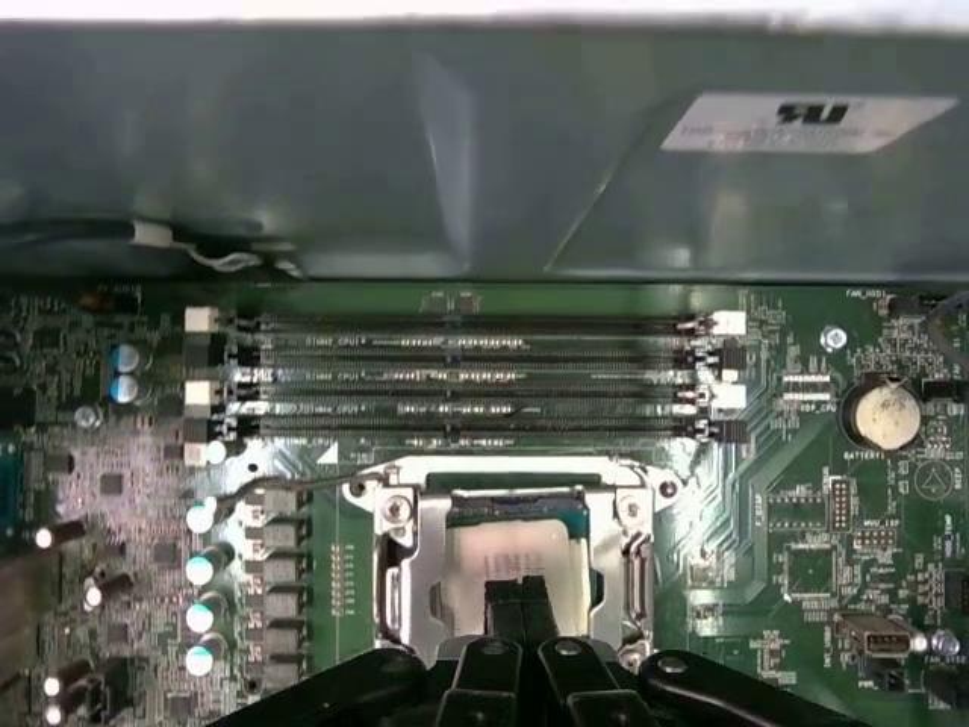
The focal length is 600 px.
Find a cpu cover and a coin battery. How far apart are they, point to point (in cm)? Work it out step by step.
Cpu cover: pixel (633, 562), depth: about 17.8 cm
Coin battery: pixel (880, 412), depth: about 17.9 cm
Difference in the image plane: about 8.7 cm
Depth difference = 17.9 - 17.8 = 0.1 cm
Straight-line distance = sqrt(difference in the image plane^2 + depth difference^2) = sqrt(8.7^2 + 0.1^2) = 8.7 cm
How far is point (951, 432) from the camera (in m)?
0.186
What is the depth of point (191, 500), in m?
0.181
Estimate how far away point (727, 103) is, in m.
0.069
